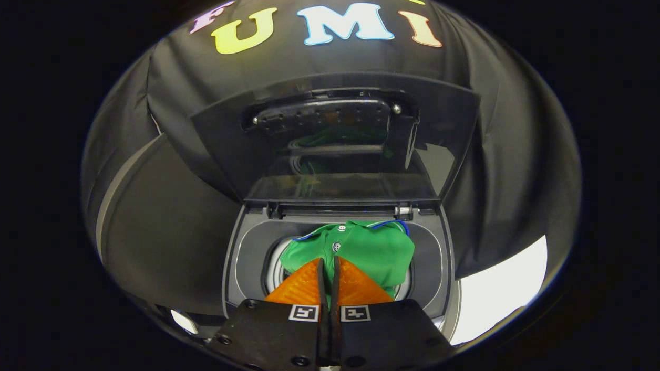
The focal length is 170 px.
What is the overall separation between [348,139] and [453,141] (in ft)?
0.439

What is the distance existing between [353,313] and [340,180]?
7.93 inches

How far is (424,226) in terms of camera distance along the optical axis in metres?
0.242

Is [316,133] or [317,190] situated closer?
[316,133]

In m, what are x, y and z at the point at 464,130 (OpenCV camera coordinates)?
(0.161, -0.079, 0.149)

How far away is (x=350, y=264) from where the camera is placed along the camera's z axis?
0.122 metres

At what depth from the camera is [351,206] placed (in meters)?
0.285

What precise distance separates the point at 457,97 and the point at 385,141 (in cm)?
10.9

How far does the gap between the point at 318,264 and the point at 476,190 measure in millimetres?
859

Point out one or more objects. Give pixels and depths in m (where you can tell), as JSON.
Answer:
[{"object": "grey top-loading washing machine", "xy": [244, 268], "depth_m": 0.261}, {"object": "green shirt", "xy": [372, 252]}, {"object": "dark curved panel", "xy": [161, 232]}]

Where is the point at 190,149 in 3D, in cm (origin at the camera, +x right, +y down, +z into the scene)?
(-76.9, -23.5, 69.7)

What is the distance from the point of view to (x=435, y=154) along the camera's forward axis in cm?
18.7

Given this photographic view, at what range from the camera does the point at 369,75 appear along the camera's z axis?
0.126 meters

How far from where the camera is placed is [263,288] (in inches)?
10.81

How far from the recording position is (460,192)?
2.339 ft

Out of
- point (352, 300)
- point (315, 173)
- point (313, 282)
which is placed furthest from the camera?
point (315, 173)

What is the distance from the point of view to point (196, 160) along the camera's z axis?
751mm

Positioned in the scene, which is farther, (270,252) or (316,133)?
(270,252)
